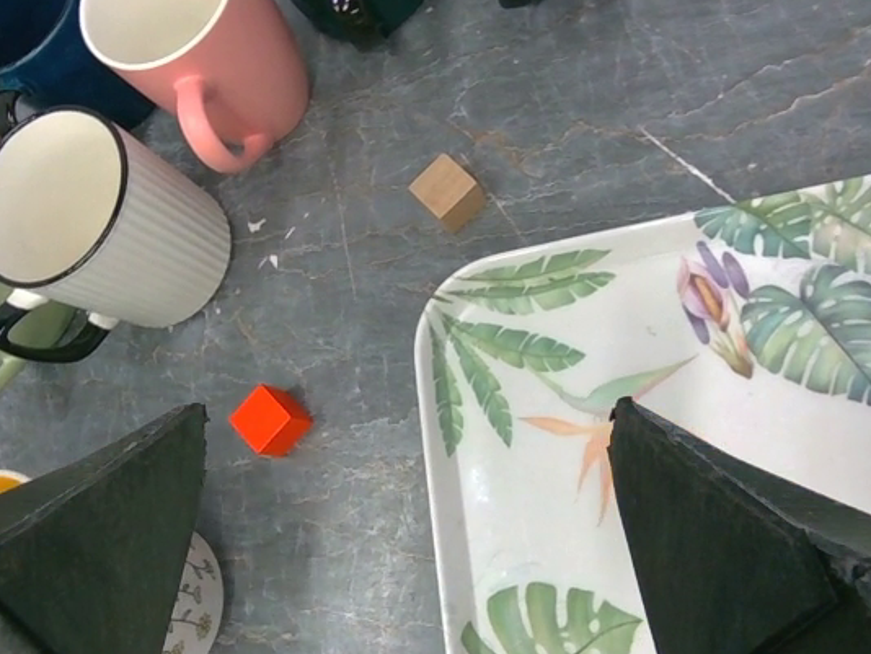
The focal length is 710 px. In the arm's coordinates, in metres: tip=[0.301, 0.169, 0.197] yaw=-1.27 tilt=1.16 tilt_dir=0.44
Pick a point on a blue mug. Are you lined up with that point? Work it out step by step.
Blue mug: at (12, 28)
Where the gripper would land if lowered vertically: (531, 472)
Gap right in the picture ≈ -0.283 m
Gap up in the picture ≈ 0.255 m
Picture right, in the arm's axes = (cos(yaw), sin(yaw)) = (cos(-1.27), sin(-1.27)) = (0.296, -0.955)
Picture up, in the arm's axes = (-sin(yaw), cos(yaw)) = (0.955, 0.296)
Move = gap right × picture right + gap up × picture up = -0.283 × (0.296, -0.955) + 0.255 × (0.955, 0.296) = (0.160, 0.346) m
Target = tip + move = (0.301, 0.169) + (0.160, 0.346) = (0.461, 0.515) m
Length of the move = √(0.160² + 0.346²) = 0.381 m
Lined up (within 0.02 m)? 0.381 ≥ 0.02, so no
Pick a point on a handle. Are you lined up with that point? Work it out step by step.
Handle: at (203, 141)
Where the gripper would land if lowered vertically: (531, 472)
Gap right in the picture ≈ -0.128 m
Gap up in the picture ≈ 0.142 m
Picture right, in the arm's axes = (cos(yaw), sin(yaw)) = (cos(-1.27), sin(-1.27)) = (0.296, -0.955)
Picture up, in the arm's axes = (-sin(yaw), cos(yaw)) = (0.955, 0.296)
Move = gap right × picture right + gap up × picture up = -0.128 × (0.296, -0.955) + 0.142 × (0.955, 0.296) = (0.098, 0.164) m
Target = tip + move = (0.301, 0.169) + (0.098, 0.164) = (0.399, 0.333) m
Length of the move = √(0.098² + 0.164²) = 0.191 m
Lined up (within 0.02 m)? 0.191 ≥ 0.02, so no
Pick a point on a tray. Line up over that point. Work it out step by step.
Tray: at (857, 322)
Where the gripper would land if lowered vertically: (531, 472)
Gap right in the picture ≈ 0.138 m
Gap up in the picture ≈ 0.059 m
Picture right, in the arm's axes = (cos(yaw), sin(yaw)) = (cos(-1.27), sin(-1.27)) = (0.296, -0.955)
Picture up, in the arm's axes = (-sin(yaw), cos(yaw)) = (0.955, 0.296)
Move = gap right × picture right + gap up × picture up = 0.138 × (0.296, -0.955) + 0.059 × (0.955, 0.296) = (0.097, -0.114) m
Target = tip + move = (0.301, 0.169) + (0.097, -0.114) = (0.398, 0.055) m
Length of the move = √(0.097² + (-0.114)²) = 0.150 m
Lined up before the move (within 0.02 m)? 0.150 ≥ 0.02, so no
